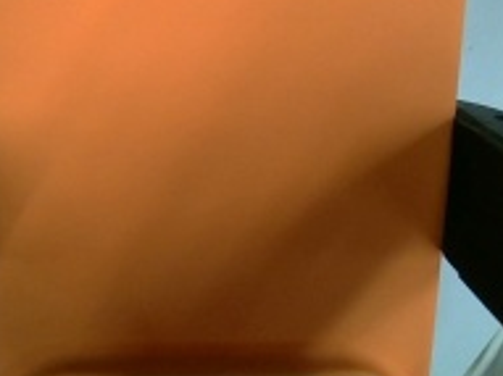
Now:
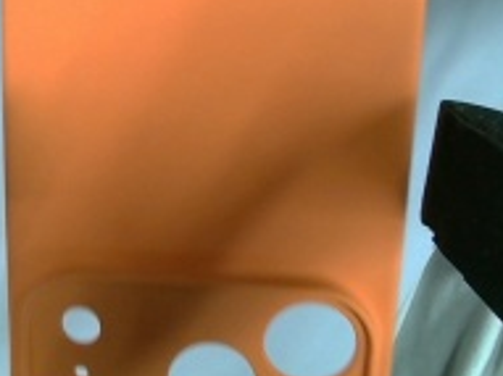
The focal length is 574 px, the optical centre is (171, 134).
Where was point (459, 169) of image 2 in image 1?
on the gripper
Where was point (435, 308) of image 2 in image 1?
out of view
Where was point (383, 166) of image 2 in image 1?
moved
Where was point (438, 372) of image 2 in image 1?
out of view
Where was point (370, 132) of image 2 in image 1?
moved
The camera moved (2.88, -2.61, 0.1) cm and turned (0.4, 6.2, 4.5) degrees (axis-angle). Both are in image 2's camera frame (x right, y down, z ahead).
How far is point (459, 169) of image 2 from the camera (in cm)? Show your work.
In image 1: it moves with the camera, so can't triangulate
Depth ≈ 8.1 cm
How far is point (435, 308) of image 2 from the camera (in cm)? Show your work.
In image 1: out of view, so can't triangulate
Depth ≈ 26.9 cm
